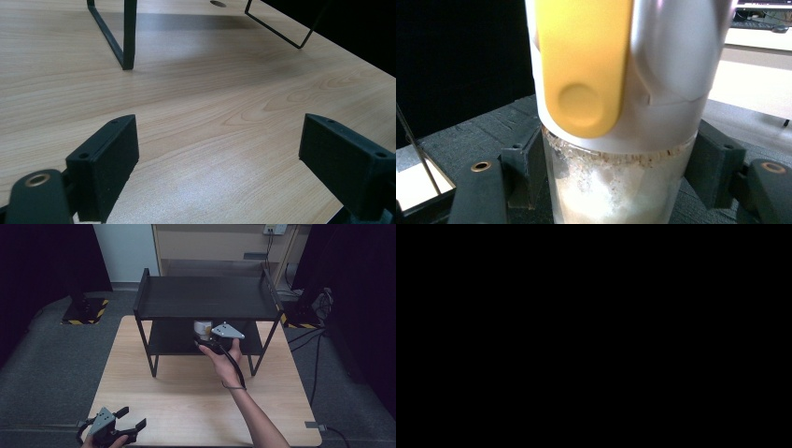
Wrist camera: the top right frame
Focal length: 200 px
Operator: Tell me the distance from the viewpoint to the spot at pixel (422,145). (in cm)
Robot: About 42.8 cm.
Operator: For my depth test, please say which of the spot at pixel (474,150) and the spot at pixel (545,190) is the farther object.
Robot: The spot at pixel (474,150).
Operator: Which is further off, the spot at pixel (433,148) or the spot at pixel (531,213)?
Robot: The spot at pixel (433,148).
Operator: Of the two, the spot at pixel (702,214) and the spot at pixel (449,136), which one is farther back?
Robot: The spot at pixel (449,136).
